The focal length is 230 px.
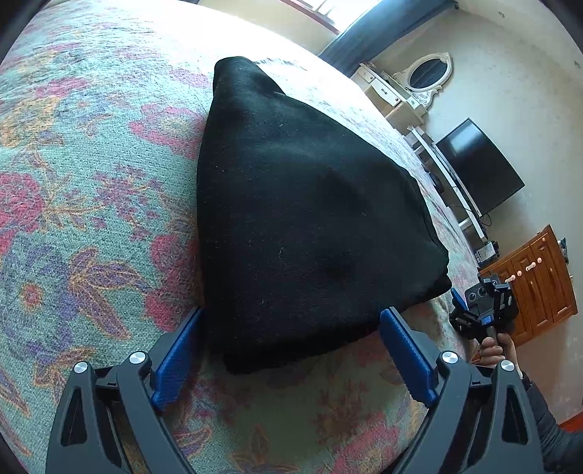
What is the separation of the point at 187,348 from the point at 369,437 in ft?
0.487

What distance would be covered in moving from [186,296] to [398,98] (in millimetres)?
2699

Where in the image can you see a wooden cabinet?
(535, 281)

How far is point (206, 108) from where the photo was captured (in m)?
0.202

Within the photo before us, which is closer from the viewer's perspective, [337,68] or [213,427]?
[213,427]

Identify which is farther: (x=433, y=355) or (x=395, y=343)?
(x=395, y=343)

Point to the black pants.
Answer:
(304,220)

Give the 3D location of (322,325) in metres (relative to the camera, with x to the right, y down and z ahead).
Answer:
(0.014, 0.041, 0.100)

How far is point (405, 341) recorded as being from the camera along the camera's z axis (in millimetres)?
85

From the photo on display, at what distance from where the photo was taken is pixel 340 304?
0.370ft

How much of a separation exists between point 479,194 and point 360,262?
79.49 inches

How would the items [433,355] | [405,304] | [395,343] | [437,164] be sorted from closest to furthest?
[433,355] → [395,343] → [405,304] → [437,164]

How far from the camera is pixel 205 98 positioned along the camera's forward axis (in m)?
0.212

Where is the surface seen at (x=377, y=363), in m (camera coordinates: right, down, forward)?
(0.074, 0.109, 0.168)

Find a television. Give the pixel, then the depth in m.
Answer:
(478, 168), 1.443 m

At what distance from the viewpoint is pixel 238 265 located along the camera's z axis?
3.79 inches

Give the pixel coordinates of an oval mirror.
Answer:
(429, 73)

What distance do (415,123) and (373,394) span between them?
2826 mm

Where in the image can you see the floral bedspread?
[85,183]

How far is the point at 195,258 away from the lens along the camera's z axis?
121mm

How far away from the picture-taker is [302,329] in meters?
0.094

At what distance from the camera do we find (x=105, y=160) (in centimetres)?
10.9
